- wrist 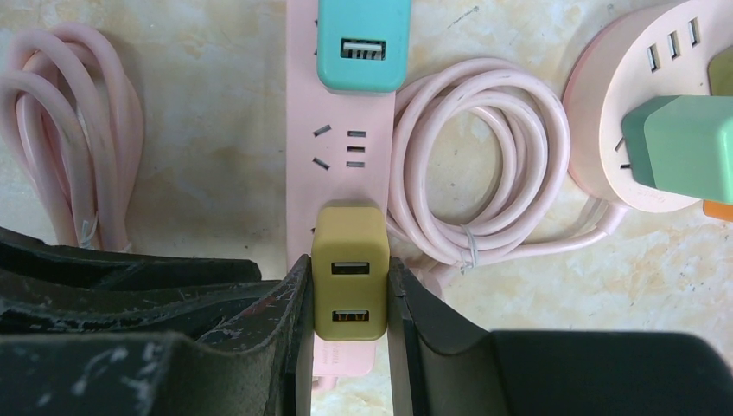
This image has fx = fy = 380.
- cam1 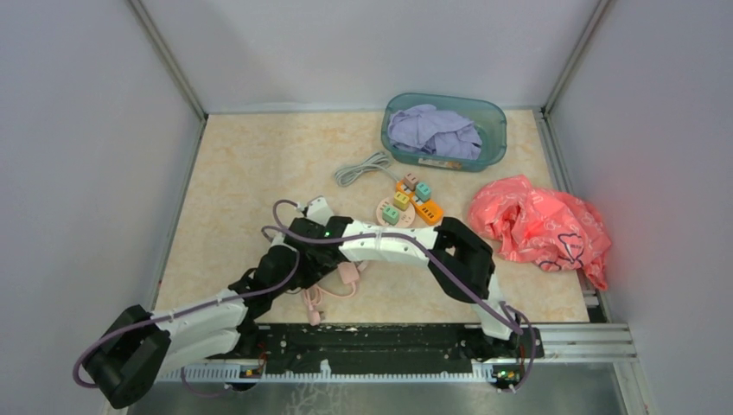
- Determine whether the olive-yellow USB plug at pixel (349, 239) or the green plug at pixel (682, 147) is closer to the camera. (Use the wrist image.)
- the olive-yellow USB plug
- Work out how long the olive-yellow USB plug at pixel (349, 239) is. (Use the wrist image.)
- 1.9 inches
